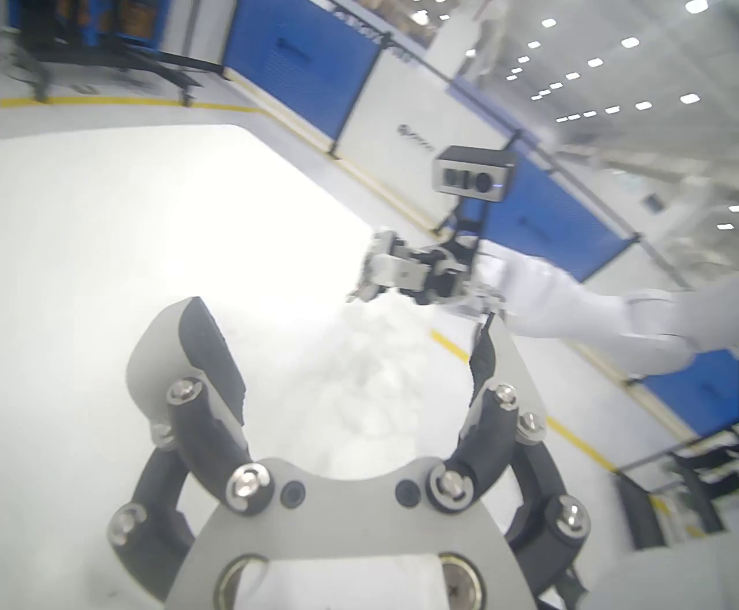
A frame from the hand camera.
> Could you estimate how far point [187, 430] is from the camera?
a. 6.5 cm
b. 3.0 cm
a.
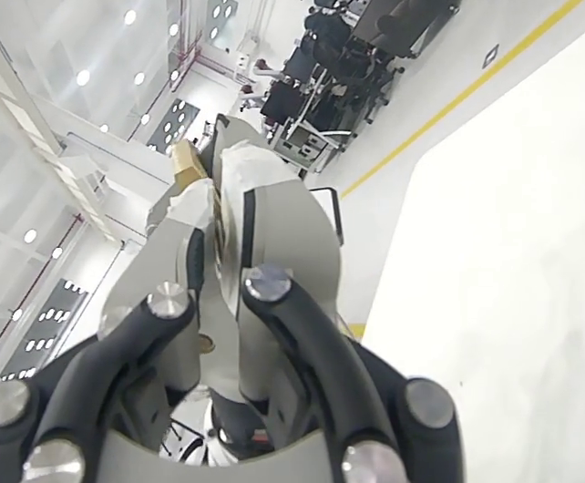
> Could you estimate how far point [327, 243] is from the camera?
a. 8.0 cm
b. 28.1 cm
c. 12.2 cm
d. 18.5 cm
c.
